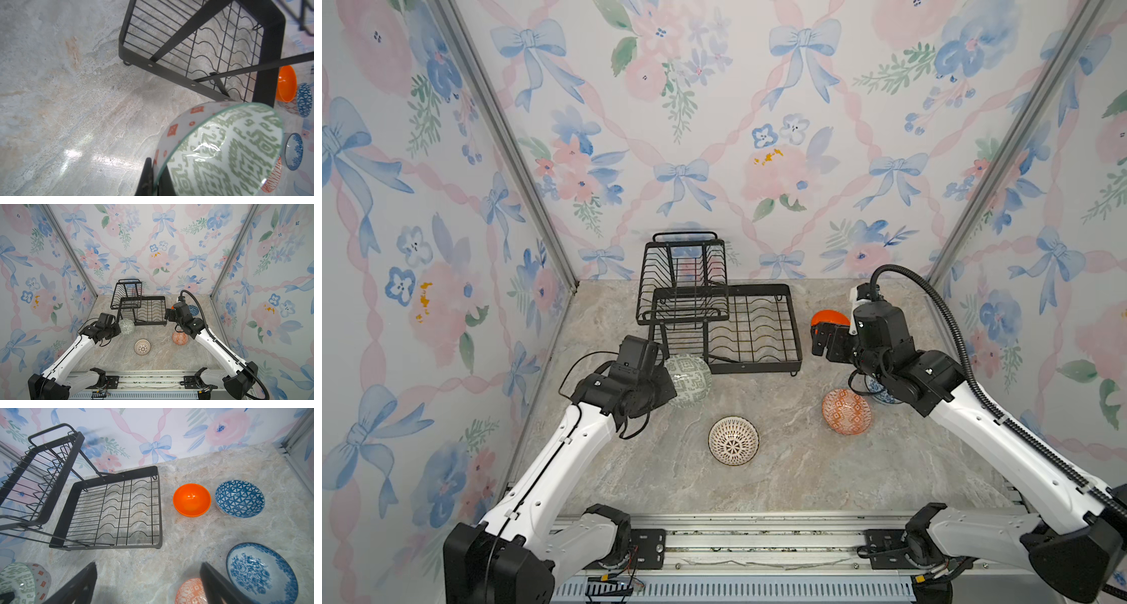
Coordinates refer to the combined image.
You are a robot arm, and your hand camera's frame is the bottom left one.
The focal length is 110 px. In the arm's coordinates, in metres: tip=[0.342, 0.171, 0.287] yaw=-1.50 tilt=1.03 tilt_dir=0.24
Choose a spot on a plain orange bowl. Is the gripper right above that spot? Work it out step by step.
Plain orange bowl: pixel (191, 499)
Spot straight below the gripper: (171, 574)
Gap right in the picture ≈ 0.093 m
Gap up in the picture ≈ 0.206 m
Picture right, in the arm's axes = (cos(yaw), sin(yaw)) = (cos(-1.50), sin(-1.50)) = (0.071, -0.997)
Picture up, in the arm's axes = (-sin(yaw), cos(yaw)) = (0.997, 0.071)
Move = gap right × picture right + gap up × picture up = 0.093 × (0.071, -0.997) + 0.206 × (0.997, 0.071) = (0.212, -0.078) m
New position = tip + move = (0.342, 0.171) + (0.212, -0.078) = (0.554, 0.093) m
Distance to move = √(0.212² + (-0.078)²) = 0.226 m
Lined up (within 0.02 m)? 0.226 ≥ 0.02, so no
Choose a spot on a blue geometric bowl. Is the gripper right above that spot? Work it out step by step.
Blue geometric bowl: pixel (239, 498)
Spot straight below the gripper: (171, 574)
Gap right in the picture ≈ 0.236 m
Gap up in the picture ≈ 0.192 m
Picture right, in the arm's axes = (cos(yaw), sin(yaw)) = (cos(-1.50), sin(-1.50)) = (0.071, -0.997)
Picture up, in the arm's axes = (-sin(yaw), cos(yaw)) = (0.997, 0.071)
Move = gap right × picture right + gap up × picture up = 0.236 × (0.071, -0.997) + 0.192 × (0.997, 0.071) = (0.208, -0.222) m
New position = tip + move = (0.342, 0.171) + (0.208, -0.222) = (0.550, -0.051) m
Distance to move = √(0.208² + (-0.222)²) = 0.304 m
Lined up (within 0.02 m)? 0.304 ≥ 0.02, so no
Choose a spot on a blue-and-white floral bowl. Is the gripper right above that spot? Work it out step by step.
Blue-and-white floral bowl: pixel (262, 574)
Spot straight below the gripper: (171, 574)
Gap right in the picture ≈ 0.213 m
Gap up in the picture ≈ -0.001 m
Picture right, in the arm's axes = (cos(yaw), sin(yaw)) = (cos(-1.50), sin(-1.50)) = (0.071, -0.997)
Picture up, in the arm's axes = (-sin(yaw), cos(yaw)) = (0.997, 0.071)
Move = gap right × picture right + gap up × picture up = 0.213 × (0.071, -0.997) + (-0.001) × (0.997, 0.071) = (0.014, -0.212) m
New position = tip + move = (0.342, 0.171) + (0.014, -0.212) = (0.356, -0.041) m
Distance to move = √(0.014² + (-0.212)²) = 0.212 m
Lined up (within 0.02 m)? 0.212 ≥ 0.02, so no
